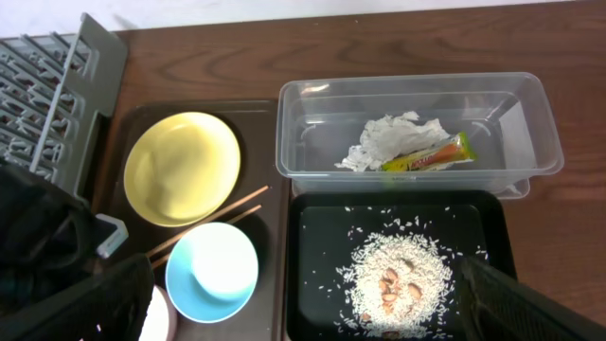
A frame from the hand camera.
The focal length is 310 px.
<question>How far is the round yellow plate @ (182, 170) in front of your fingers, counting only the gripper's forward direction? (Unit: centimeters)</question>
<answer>37.0 cm</answer>
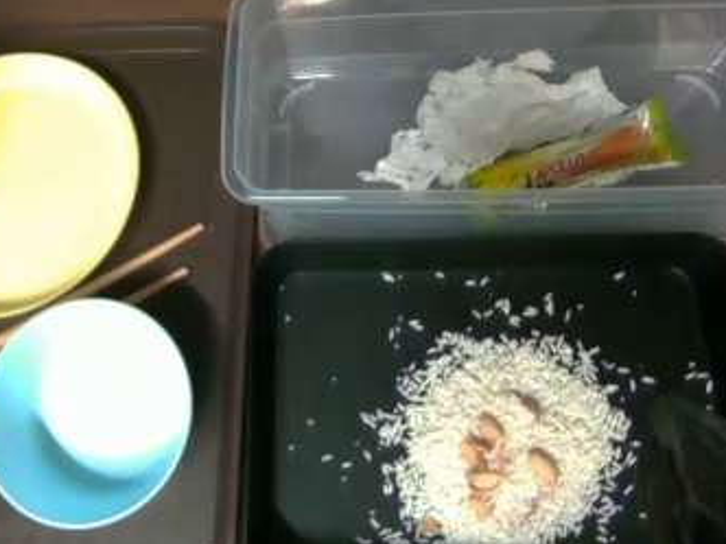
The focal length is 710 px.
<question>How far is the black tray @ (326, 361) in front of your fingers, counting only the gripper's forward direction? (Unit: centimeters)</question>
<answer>27.2 cm</answer>
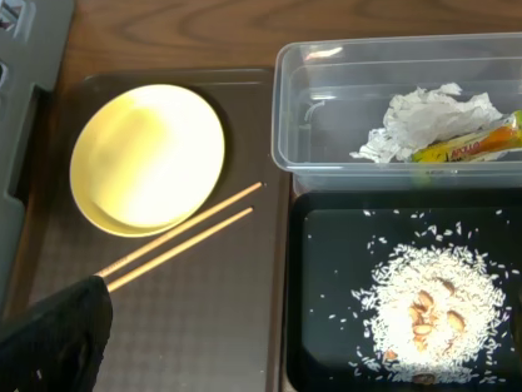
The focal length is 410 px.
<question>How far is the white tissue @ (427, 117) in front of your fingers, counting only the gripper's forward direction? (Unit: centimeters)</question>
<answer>35.1 cm</answer>
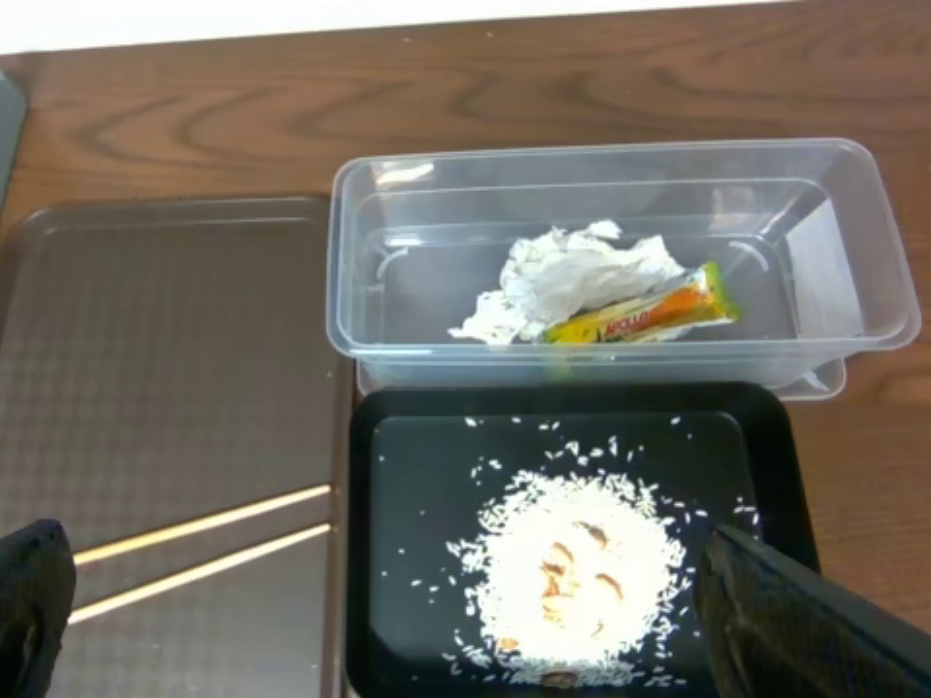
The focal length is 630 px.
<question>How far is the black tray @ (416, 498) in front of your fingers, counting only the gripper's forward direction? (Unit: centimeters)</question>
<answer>27.0 cm</answer>
